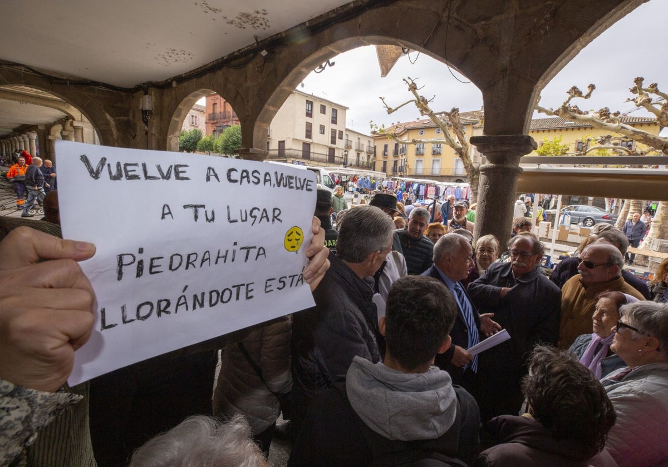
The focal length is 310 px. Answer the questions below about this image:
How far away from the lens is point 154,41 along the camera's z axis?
15.2 ft

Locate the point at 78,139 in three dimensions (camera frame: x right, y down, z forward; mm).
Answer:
(-7565, -2774, 9250)

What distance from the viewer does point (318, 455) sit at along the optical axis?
103 centimetres

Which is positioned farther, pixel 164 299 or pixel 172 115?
pixel 172 115

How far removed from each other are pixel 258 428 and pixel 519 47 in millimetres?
3394

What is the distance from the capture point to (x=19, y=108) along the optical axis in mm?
10062

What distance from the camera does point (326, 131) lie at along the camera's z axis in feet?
135

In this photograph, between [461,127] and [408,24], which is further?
[461,127]

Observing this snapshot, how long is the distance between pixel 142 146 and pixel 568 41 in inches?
293

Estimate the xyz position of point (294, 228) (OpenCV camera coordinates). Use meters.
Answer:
(-0.13, -0.02, 1.04)

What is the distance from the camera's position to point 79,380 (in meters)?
0.63

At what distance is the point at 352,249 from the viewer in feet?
5.41

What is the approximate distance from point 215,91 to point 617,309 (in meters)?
6.04

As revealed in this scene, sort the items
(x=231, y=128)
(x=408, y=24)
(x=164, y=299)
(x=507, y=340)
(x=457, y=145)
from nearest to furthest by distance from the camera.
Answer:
(x=164, y=299), (x=507, y=340), (x=408, y=24), (x=457, y=145), (x=231, y=128)

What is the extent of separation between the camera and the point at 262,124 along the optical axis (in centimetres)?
500

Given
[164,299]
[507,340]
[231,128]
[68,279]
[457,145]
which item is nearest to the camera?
[68,279]

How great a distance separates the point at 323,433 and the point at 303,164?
28975 millimetres

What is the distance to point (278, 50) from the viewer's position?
14.6 feet

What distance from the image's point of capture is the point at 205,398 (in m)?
1.61

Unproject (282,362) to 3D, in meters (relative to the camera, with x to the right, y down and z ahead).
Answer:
(-0.27, 0.67, 1.62)

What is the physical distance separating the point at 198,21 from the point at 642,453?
17.9ft

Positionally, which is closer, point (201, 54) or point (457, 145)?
point (201, 54)

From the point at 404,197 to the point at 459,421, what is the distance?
15263 millimetres
